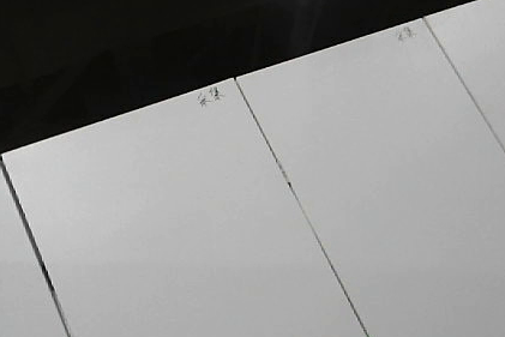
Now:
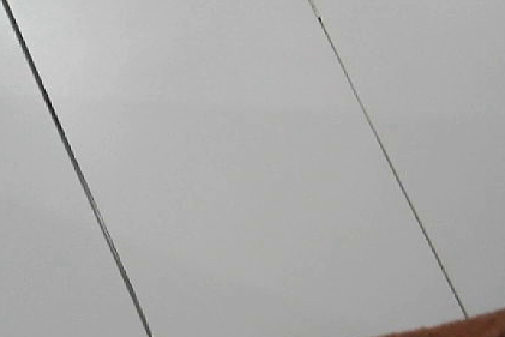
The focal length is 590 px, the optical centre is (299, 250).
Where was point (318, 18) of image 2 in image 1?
[288, 183]
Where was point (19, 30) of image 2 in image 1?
[19, 203]
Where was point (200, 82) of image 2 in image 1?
[182, 243]
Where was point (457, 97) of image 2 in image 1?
[413, 249]
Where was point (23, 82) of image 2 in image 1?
[20, 250]
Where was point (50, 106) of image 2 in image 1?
[45, 270]
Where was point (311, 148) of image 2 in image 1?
[283, 300]
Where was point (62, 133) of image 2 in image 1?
[55, 296]
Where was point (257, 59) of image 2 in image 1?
[233, 221]
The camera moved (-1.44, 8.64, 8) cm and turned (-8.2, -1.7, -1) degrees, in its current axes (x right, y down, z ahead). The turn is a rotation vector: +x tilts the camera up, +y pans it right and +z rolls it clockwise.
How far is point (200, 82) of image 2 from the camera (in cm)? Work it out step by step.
Same point in image 1: (182, 243)
Lens distortion: small
Corrected for the turn = (182, 243) rotated by (8.2, 1.7, 1) degrees = (200, 156)
Shift in y = 156 - 82 = 74 px
Pixels from centre = 156 - 250 = -94 px
Depth = (focal length · move down - pixels from centre · move ahead) / shift = (590 · 8.64 - (-94) · 8) / 74 = (5097.6 - (-752)) / 74 = 5849.6 / 74 = 79.0 cm
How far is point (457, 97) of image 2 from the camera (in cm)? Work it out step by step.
Same point in image 1: (413, 249)
Lens distortion: small
Corrected for the turn = (413, 249) rotated by (8.2, 1.7, 1) degrees = (433, 166)
Shift in y = 166 - 97 = 69 px
Pixels from centre = 166 - 250 = -84 px
Depth = (focal length · move down - pixels from centre · move ahead) / shift = (590 · 8.64 - (-84) · 8) / 69 = (5097.6 - (-672)) / 69 = 5769.6 / 69 = 83.6 cm
